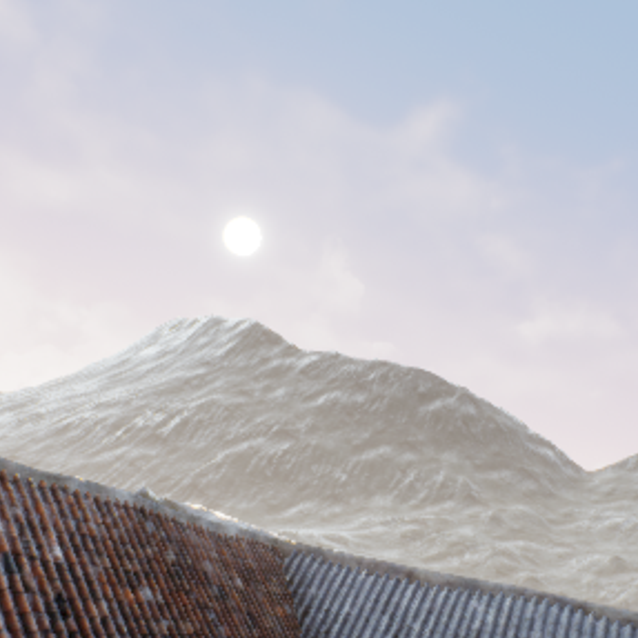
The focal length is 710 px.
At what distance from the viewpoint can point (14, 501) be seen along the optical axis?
7.49 m

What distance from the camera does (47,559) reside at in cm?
724

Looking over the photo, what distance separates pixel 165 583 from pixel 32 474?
7.17 ft

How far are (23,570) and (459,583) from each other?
7.36 metres

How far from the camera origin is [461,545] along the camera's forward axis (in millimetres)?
73586

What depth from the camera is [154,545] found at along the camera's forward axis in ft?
30.1

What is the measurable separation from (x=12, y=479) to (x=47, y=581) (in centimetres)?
130

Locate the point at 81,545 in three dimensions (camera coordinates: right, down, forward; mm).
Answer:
(-2635, 2637, 7859)

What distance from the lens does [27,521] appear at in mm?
7498

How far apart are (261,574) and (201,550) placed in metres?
1.70

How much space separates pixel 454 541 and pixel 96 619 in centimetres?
7308

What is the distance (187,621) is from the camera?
8.54 m

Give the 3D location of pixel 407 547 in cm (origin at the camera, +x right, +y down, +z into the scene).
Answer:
(979, 2569, 7380)

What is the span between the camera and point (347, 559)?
1247cm

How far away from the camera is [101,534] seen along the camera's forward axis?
332 inches

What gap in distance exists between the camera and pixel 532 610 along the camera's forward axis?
35.1 feet

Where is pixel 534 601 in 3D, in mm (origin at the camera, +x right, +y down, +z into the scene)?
(3547, 4733, 10859)

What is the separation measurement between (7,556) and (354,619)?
6.39 m
